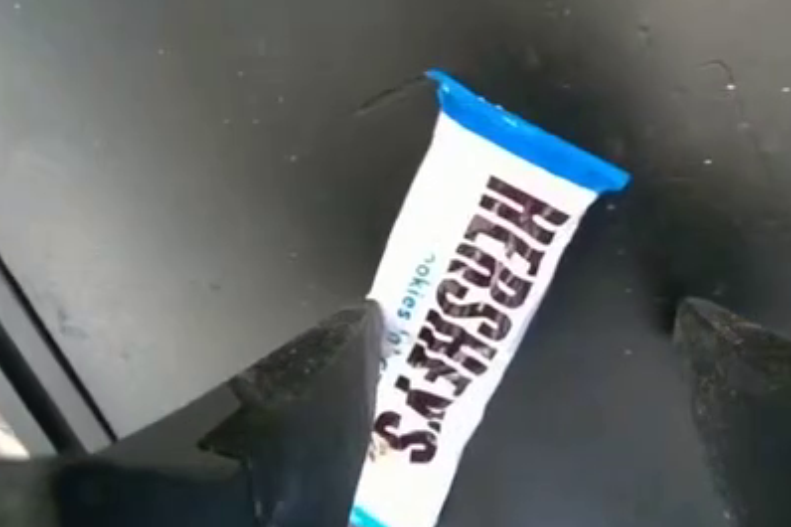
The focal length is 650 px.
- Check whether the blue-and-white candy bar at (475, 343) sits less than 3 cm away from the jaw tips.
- yes
